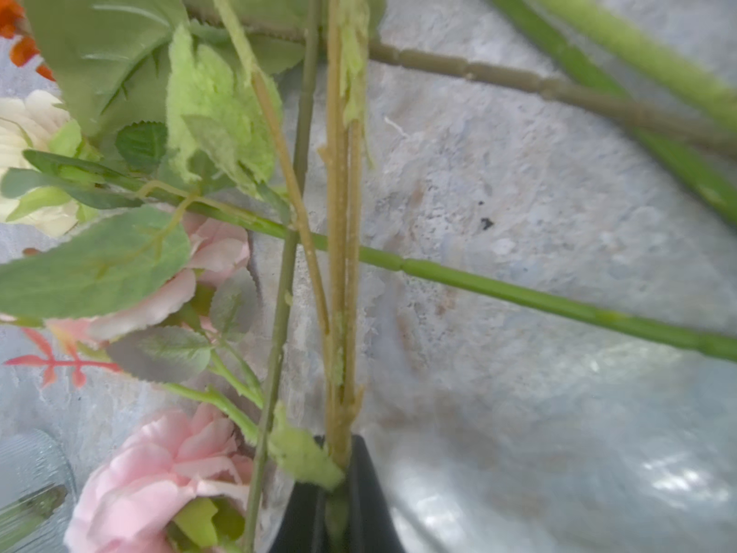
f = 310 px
How much distance separates the camera from point (218, 335)?
[1] 11.4 centimeters
[2] 24.4 centimeters
Answer:
1
For this image, is the camera closer to point (343, 520) or not, when compared with point (415, 338)?
[1] No
[2] Yes
Answer:
2
Under 20 centimeters from the camera, point (655, 535)?
[1] No
[2] Yes
Answer:
2
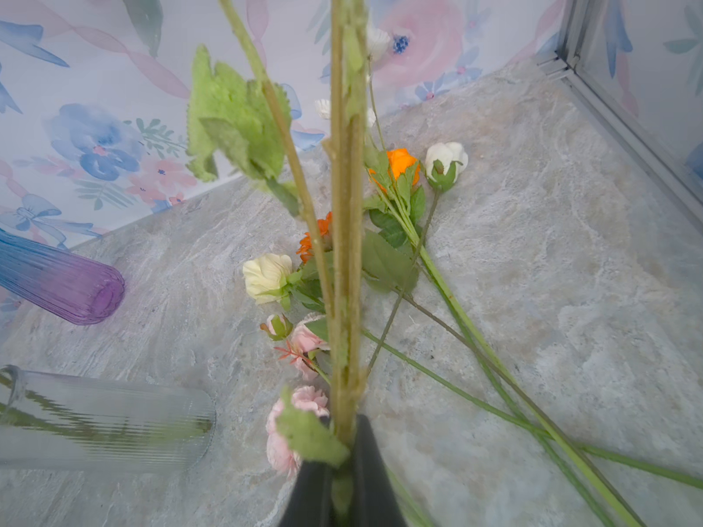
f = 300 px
How much distance separates the camera from point (423, 375)?
[1] 15.3 centimeters
[2] 63.8 centimeters
[3] 31.3 centimeters
[4] 130.1 centimeters
Answer:
3
For this image, is the camera closer to point (491, 208) or not, when compared with point (437, 395)?
[1] No
[2] Yes
Answer:
1
Under 40 centimeters from the camera, point (451, 417)?
[1] Yes
[2] No
Answer:
1
